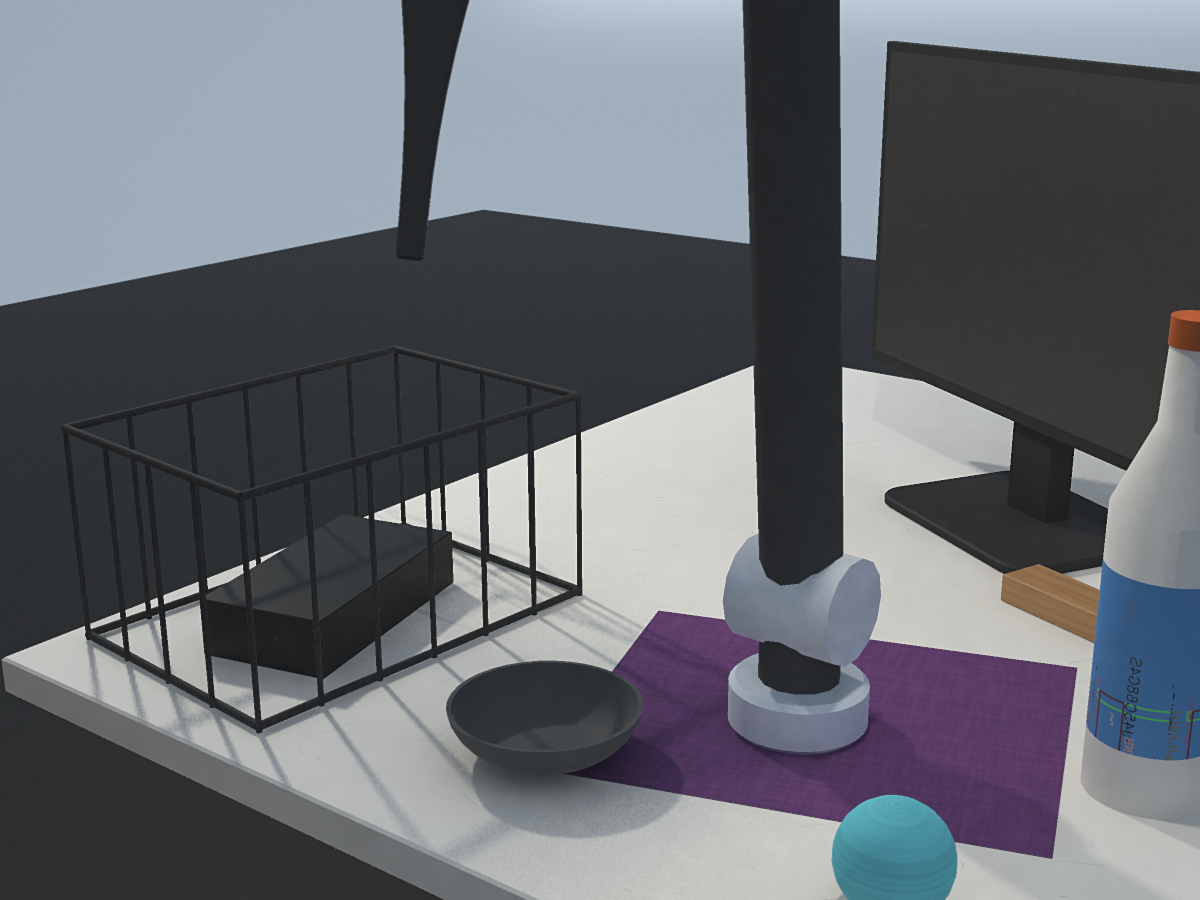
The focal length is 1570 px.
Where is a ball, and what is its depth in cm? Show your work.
Location: (894, 852)
Endpoints: (832, 847), (955, 847)
Size in the image = 955 - 832 = 123 px
Actual size ≈ 6.4 cm
Distance = focal length * actual size / size in the image = 1570 * 6.4 / 123 = 81.7 cm
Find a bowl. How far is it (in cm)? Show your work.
Location: (544, 715)
Endpoints: (448, 718), (639, 718)
Size in the image = 639 - 448 = 191 px
Actual size ≈ 12.4 cm
Distance = focal length * actual size / size in the image = 1570 * 12.4 / 191 = 101.9 cm
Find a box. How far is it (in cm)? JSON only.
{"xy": [336, 595], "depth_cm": 115.3}
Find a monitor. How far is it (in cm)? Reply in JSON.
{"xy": [1034, 274], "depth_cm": 134.6}
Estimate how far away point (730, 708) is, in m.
1.045
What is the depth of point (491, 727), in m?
1.038
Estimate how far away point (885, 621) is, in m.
1.216
